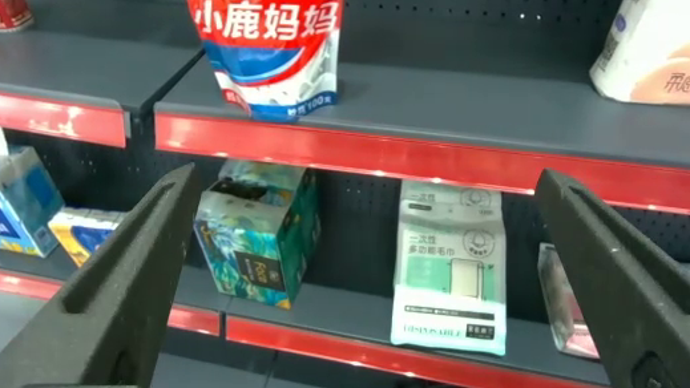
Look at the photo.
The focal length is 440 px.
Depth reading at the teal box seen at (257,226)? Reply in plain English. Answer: The camera sees the teal box seen at (257,226) at a depth of 652 millimeters.
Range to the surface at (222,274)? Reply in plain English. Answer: The surface at (222,274) appears at a camera distance of 762 millimeters.
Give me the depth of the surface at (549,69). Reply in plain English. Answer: As far as I can tell, the surface at (549,69) is 527 millimeters from the camera.
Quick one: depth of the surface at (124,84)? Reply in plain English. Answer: From where the picture was taken, the surface at (124,84) is about 516 millimeters away.
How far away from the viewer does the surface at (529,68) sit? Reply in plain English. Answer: The photo places the surface at (529,68) at a depth of 531 millimeters.
